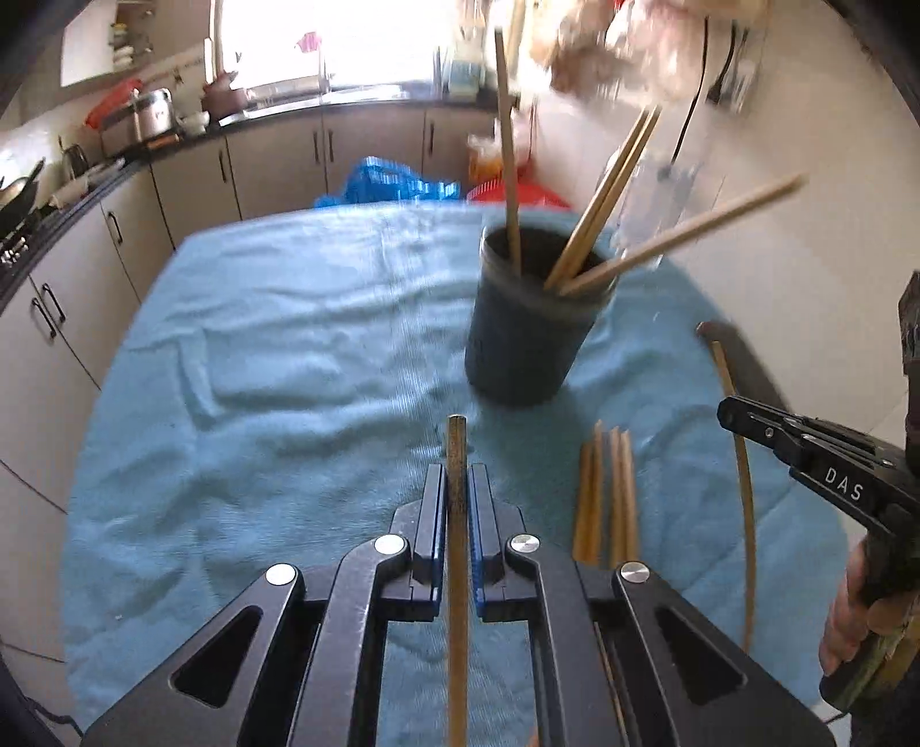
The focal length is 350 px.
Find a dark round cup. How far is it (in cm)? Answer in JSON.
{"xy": [528, 333], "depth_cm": 18.8}
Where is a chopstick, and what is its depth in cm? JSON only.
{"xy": [576, 239], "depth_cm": 19.9}
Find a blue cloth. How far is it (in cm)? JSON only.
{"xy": [286, 380], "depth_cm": 23.2}
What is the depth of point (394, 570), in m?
0.070
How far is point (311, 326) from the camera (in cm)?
26.9
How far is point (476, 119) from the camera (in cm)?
103.7
